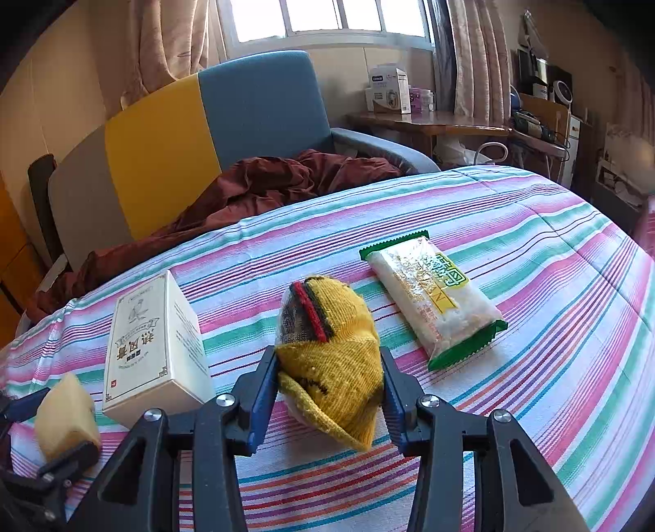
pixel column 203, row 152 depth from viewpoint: 62.3 centimetres
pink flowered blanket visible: no
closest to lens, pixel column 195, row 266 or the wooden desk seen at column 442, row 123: pixel column 195, row 266
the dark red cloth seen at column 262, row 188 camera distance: 43.4 centimetres
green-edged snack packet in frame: yes
